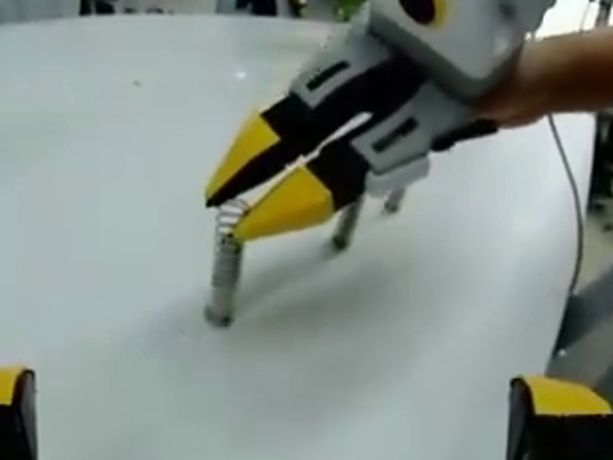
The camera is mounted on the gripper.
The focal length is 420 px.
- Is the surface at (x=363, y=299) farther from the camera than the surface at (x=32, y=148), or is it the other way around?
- The surface at (x=32, y=148)
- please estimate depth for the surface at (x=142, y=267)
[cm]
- 26.5 centimetres
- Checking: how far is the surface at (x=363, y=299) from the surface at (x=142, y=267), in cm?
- 15.1 centimetres
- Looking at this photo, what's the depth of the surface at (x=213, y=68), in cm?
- 69.0 centimetres
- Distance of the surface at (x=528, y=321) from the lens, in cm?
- 30.3 centimetres
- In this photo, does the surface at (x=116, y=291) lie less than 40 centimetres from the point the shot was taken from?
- Yes
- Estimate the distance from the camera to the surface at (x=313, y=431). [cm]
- 19.8 centimetres
